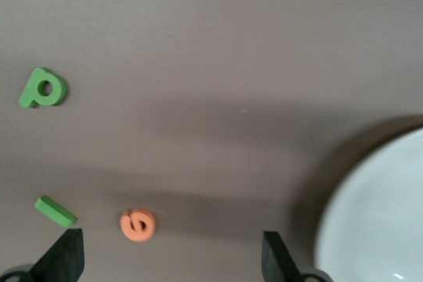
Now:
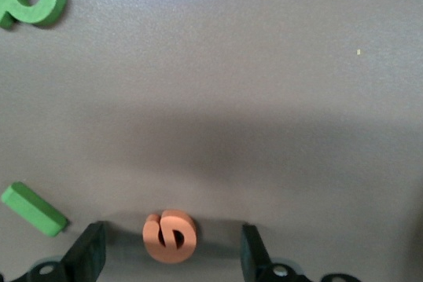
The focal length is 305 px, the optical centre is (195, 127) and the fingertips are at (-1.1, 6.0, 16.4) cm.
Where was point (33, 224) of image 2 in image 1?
[54, 220]
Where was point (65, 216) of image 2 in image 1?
[74, 214]
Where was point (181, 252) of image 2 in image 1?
[145, 234]
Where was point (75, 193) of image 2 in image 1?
[78, 200]
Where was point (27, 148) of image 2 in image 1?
[48, 175]
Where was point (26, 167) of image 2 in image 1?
[48, 186]
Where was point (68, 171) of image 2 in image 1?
[74, 187]
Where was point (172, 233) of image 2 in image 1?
[138, 222]
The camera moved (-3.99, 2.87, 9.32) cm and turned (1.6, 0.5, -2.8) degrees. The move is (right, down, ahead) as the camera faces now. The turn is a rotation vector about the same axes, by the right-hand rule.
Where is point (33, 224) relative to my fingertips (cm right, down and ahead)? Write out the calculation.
Same point in image 1: (54, 220)
Lens distortion: small, but the shift is too small to rely on once the turn is undone
Estimated depth ~ 14.4 cm
Right of the camera = (x - centre x) * depth / focal length = (33 - 195) * 14.4 / 305 = -7.6 cm
Down from the camera = (y - centre y) * depth / focal length = (224 - 127) * 14.4 / 305 = 4.6 cm
Offset = (right, down, depth) - fingertips = (-7.6, 4.6, 14.4) - (-1.1, 6.0, 16.4) = (-6.5, -1.4, -2.0) cm
Would the fingertips close on that exact spot? no
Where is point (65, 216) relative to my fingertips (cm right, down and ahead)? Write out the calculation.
Same point in image 1: (74, 214)
Lens distortion: small
Corrected for the turn = (74, 214) rotated by (-1.6, -0.5, 2.8) degrees = (66, 217)
Disparity in x = 66 - 65 = 1 px, too small to triangulate
Estimated depth ~ 15.0 cm
Right of the camera = (x - centre x) * depth / focal length = (65 - 195) * 15.0 / 305 = -6.4 cm
Down from the camera = (y - centre y) * depth / focal length = (216 - 127) * 15.0 / 305 = 4.4 cm
Offset = (right, down, depth) - fingertips = (-6.4, 4.4, 15.0) - (-1.1, 6.0, 16.4) = (-5.3, -1.6, -1.4) cm
Would the fingertips close on that exact spot? no
